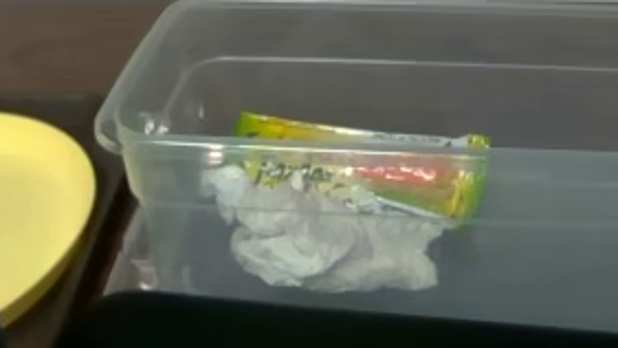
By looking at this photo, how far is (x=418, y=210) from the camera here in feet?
0.912

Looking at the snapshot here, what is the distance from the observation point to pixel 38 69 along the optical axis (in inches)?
20.11

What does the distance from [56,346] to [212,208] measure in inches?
2.93

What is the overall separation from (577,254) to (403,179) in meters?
0.078

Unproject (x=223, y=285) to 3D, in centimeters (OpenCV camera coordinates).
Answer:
(-3.6, 4.6, 31.4)

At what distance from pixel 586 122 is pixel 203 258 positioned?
8.32 inches

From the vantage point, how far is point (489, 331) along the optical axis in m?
0.261

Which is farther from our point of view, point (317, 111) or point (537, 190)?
point (317, 111)

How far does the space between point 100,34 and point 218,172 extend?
0.327 meters

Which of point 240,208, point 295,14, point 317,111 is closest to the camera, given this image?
point 240,208

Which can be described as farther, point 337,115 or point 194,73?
point 337,115

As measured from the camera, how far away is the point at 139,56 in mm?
311

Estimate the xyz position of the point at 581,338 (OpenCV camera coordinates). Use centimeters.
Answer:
(9.7, 5.7, 25.6)

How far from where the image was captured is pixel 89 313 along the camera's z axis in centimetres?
27.4

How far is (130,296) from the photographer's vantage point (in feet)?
0.907

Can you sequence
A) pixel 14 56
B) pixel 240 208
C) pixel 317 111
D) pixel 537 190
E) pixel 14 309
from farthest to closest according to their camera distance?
pixel 14 56
pixel 317 111
pixel 14 309
pixel 240 208
pixel 537 190

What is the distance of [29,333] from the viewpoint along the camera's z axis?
12.33 inches

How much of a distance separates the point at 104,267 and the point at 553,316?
7.96 inches

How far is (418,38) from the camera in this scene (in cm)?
35.5

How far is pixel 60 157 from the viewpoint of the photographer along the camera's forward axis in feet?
1.280

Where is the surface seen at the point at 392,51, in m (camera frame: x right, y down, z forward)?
(0.043, -0.063, 0.360)

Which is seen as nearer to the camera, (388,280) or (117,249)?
(388,280)

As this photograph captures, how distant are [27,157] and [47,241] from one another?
2.78 inches
